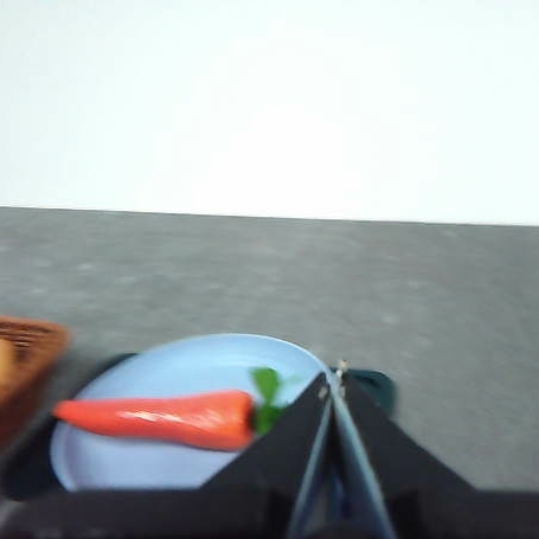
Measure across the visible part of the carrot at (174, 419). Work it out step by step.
Actual size ≈ 13.5 cm
Edge pixels: (63, 419), (250, 419)
Size in pixels = 250 - 63 = 187 px
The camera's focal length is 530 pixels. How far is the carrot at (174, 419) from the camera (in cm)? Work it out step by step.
Depth = focal length × actual size / size in pixels = 530 × 13.5 / 187 = 38.3 cm
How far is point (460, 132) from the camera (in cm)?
71.8
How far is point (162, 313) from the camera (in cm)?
58.6
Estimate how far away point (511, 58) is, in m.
0.666
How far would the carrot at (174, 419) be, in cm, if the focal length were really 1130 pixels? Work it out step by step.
Depth = focal length × actual size / size in pixels = 1130 × 13.5 / 187 = 81.6 cm
